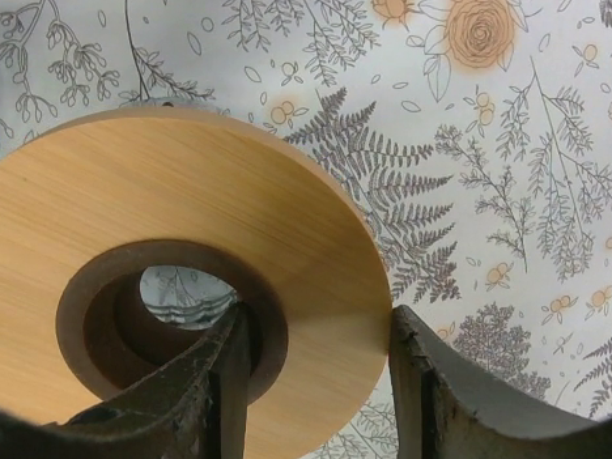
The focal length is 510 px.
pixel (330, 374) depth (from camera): 14.4 centimetres
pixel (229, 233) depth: 12.5 centimetres
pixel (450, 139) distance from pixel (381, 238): 7.2 centimetres
